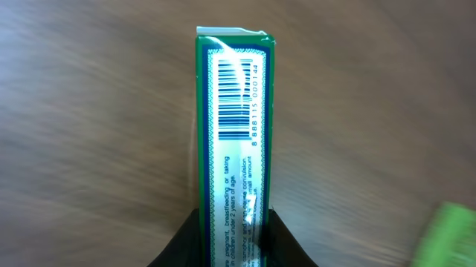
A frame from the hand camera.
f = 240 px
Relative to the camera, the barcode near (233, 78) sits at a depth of three inches.
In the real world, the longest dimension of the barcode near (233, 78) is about one inch.
